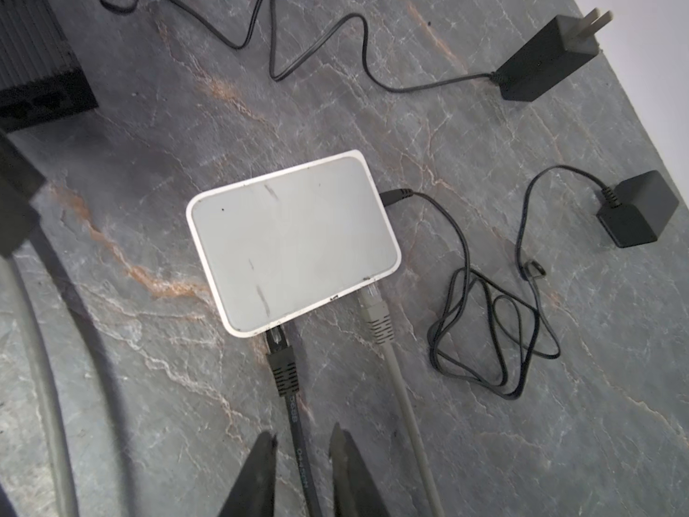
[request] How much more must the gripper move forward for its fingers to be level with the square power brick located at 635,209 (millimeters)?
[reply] 169 mm
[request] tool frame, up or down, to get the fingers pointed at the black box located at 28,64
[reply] Up
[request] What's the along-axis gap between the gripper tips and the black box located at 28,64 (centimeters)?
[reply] 9.9 cm
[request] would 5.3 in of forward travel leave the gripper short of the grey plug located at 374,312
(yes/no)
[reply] No
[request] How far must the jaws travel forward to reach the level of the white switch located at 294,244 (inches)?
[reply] 3.5 in
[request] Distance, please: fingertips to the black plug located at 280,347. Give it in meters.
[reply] 0.068 m
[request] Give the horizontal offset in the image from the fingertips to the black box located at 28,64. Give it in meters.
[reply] Left by 0.118 m
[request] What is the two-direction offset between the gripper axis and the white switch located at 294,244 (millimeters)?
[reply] Left by 2 mm, up by 25 mm
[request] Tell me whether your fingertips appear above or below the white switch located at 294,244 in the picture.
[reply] Below
